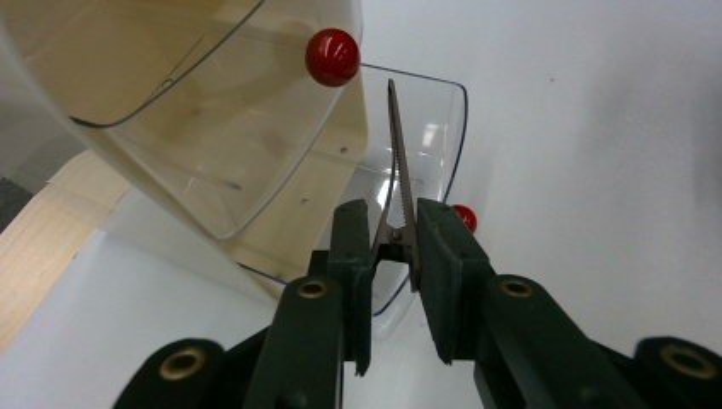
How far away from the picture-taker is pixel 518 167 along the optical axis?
0.257 meters

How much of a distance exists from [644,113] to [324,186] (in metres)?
0.238

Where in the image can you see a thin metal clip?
(395, 171)

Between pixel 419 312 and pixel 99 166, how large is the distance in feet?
0.579

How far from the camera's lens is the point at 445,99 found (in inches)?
7.78

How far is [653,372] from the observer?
5.4cm

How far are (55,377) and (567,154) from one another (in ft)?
1.164

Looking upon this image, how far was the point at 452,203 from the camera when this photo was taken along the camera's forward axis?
24.9cm

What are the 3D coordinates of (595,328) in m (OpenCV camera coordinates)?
(0.129, 0.068, 0.203)

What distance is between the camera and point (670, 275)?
0.212 meters

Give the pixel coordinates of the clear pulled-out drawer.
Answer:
[426,154]

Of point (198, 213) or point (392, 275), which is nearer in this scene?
point (198, 213)

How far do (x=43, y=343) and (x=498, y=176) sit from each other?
310 mm

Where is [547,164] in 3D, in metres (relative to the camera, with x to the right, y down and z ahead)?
(0.129, -0.028, 0.256)

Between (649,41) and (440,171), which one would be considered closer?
(440,171)

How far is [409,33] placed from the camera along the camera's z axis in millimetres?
335

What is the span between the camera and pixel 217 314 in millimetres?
223

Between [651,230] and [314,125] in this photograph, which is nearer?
[314,125]

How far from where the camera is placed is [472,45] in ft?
1.050
